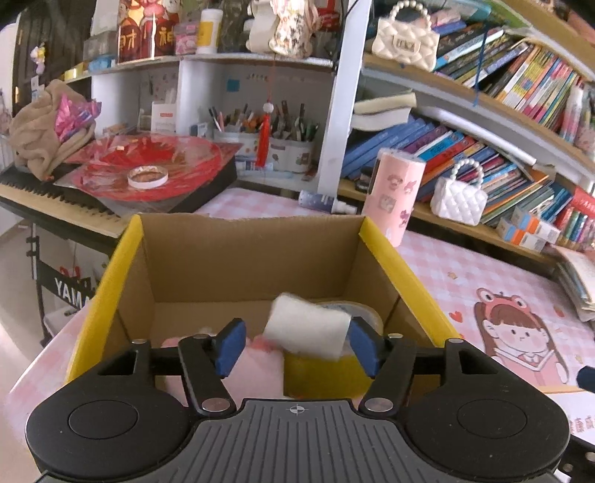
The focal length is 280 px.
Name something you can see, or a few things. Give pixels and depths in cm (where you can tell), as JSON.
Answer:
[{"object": "open yellow cardboard box", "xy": [121, 268], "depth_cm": 18.1}, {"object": "white block", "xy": [309, 327]}]

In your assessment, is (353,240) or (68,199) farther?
(68,199)

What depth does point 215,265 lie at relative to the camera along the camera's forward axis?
0.894ft

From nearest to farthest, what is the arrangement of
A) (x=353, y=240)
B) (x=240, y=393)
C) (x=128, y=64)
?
(x=240, y=393) → (x=353, y=240) → (x=128, y=64)

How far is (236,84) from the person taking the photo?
29.84 inches

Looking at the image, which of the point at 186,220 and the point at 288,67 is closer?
the point at 186,220

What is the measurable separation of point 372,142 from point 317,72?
1.021 ft

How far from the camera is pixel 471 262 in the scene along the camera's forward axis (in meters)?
0.48

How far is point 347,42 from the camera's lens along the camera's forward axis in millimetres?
403

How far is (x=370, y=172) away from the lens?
22.69 inches

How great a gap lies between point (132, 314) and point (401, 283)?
22.6 cm

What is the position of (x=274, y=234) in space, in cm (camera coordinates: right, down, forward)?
(-2.2, -0.7, 26.8)

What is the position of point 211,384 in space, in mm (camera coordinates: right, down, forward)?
(-24, 39, 66)

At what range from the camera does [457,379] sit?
62 mm

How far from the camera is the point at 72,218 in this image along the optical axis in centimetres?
39.0

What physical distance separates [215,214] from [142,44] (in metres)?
0.52

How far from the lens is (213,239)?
256 mm

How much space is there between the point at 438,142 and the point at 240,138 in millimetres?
478
